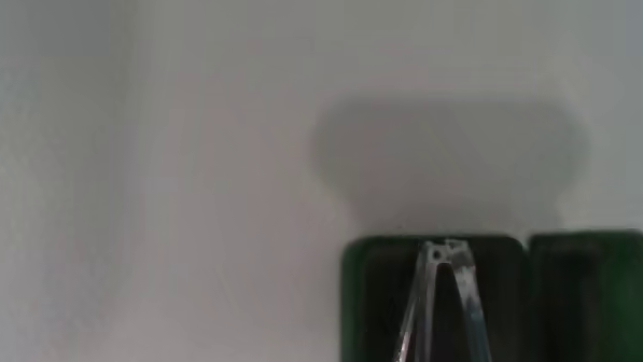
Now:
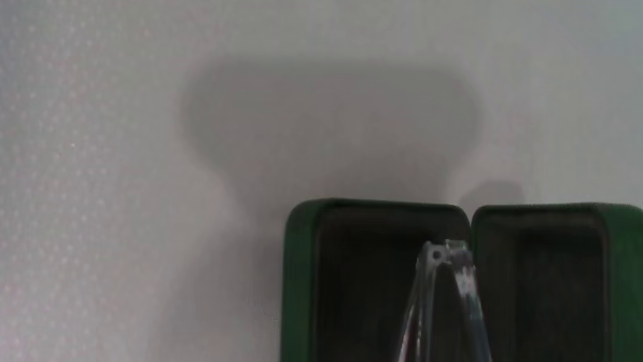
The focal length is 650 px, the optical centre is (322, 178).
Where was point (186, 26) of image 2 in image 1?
[266, 100]
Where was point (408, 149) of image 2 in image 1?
[473, 190]
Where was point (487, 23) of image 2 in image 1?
[545, 67]
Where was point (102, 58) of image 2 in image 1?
[199, 134]
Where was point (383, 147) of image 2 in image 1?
[449, 190]
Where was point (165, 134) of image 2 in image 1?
[253, 192]
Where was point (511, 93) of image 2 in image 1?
[574, 130]
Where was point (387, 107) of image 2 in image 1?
[449, 153]
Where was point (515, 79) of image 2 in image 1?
[577, 117]
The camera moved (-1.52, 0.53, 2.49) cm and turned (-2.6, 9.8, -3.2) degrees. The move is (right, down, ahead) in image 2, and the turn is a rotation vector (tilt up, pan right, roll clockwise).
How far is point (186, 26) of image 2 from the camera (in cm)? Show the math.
In image 1: (266, 100)
Lens distortion: small
Corrected for the turn = (266, 100) rotated by (2.6, -9.8, 3.2) degrees = (156, 61)
Shift in y = 61 - 26 = 35 px
Pixels from centre = 61 - 178 = -117 px
Depth = (focal length × move down - pixels from centre × move ahead) / shift = (650 × 0.53 - (-117) × 2.49) / 35 = (344.5 - (-291.33)) / 35 = 635.83 / 35 = 18.2 cm
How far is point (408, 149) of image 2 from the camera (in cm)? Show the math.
In image 1: (473, 190)
Lens distortion: small
Corrected for the turn = (473, 190) rotated by (2.6, -9.8, 3.2) degrees = (359, 166)
Shift in x = 359 - 408 = -49 px
Pixels from centre = 359 - 322 = 37 px
Depth = (focal length × move right - pixels from centre × move ahead) / shift = (650 × (-1.52) - 37 × 2.49) / (-49) = (-988 - 92.13) / (-49) = -1080.13 / (-49) = 22.0 cm
